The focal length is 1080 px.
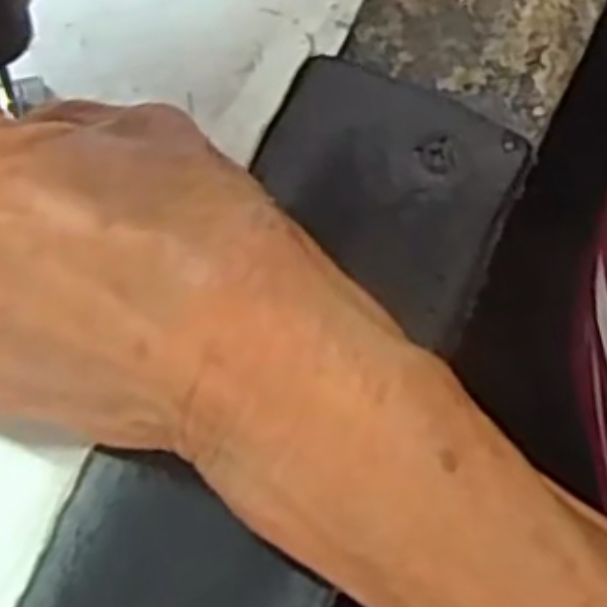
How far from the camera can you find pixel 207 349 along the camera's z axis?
0.192 meters

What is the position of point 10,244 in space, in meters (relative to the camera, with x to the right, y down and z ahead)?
(-0.052, -0.010, 0.191)

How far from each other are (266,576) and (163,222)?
0.256 ft

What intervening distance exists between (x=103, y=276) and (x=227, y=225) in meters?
0.024

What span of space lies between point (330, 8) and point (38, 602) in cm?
16.1

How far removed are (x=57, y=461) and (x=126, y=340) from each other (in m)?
0.052

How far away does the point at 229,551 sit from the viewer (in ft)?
0.743

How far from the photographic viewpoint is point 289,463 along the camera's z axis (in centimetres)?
19.8

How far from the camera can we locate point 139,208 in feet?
0.638

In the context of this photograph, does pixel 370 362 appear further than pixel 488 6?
No

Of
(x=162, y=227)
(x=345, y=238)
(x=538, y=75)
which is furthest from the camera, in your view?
(x=538, y=75)

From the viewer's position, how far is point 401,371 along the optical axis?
0.196 m

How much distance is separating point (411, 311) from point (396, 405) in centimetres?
5.4

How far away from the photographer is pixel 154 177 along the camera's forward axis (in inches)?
7.82

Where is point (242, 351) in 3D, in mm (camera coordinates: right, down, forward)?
(-11, 8, 193)

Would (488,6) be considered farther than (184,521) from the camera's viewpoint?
Yes

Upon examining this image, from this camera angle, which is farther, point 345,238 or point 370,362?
point 345,238

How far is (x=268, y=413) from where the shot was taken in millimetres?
196

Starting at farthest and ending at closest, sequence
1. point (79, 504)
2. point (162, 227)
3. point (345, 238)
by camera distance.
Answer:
point (345, 238) > point (79, 504) > point (162, 227)

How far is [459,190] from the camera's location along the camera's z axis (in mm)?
255

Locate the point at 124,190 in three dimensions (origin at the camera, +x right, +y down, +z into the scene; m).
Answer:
(-0.033, -0.021, 0.196)

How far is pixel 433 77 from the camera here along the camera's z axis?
10.96 inches

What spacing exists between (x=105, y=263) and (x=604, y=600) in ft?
0.337
